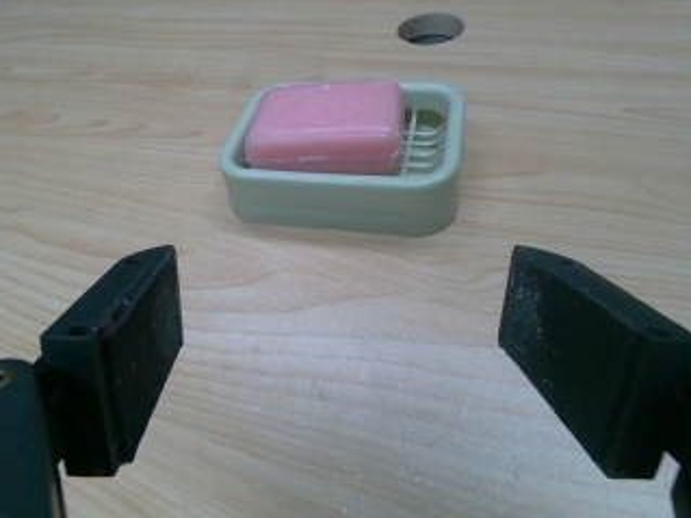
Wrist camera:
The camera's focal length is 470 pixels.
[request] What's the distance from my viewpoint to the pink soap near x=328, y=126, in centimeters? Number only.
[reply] 22.8
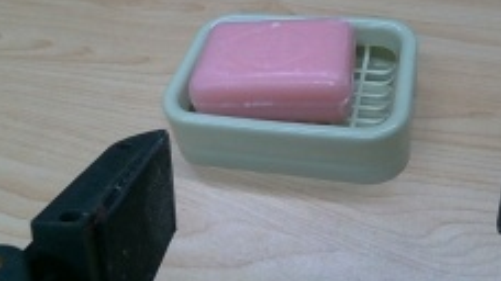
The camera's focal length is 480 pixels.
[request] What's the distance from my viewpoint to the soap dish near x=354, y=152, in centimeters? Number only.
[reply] 21.5
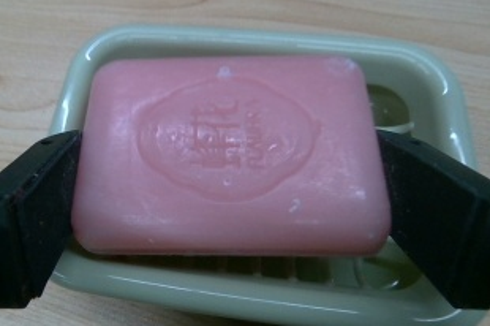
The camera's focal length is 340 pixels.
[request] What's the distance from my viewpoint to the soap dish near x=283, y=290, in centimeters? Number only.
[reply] 8.5
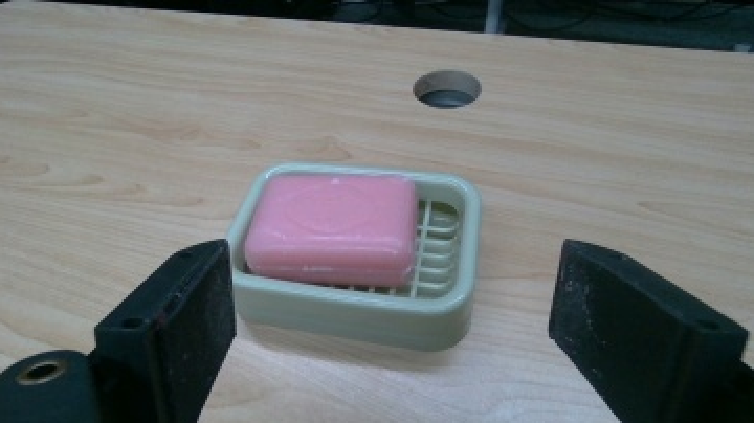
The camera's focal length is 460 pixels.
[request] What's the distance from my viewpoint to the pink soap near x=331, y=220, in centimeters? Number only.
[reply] 20.9
